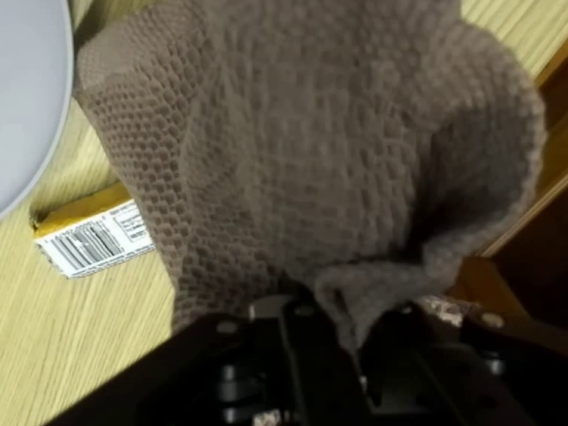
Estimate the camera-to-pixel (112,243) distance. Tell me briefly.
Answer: It's 0.287 metres away.
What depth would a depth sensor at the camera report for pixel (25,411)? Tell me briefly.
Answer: Roughly 0.410 metres.
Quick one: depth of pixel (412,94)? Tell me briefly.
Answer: Roughly 0.131 metres.
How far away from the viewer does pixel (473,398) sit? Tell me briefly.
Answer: Approximately 0.092 metres.
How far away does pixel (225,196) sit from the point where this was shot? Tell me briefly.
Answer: Roughly 0.150 metres.
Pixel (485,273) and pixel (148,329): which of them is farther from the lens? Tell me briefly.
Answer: Pixel (485,273) is farther.
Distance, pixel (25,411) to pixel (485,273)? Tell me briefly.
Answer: Around 0.956 metres.
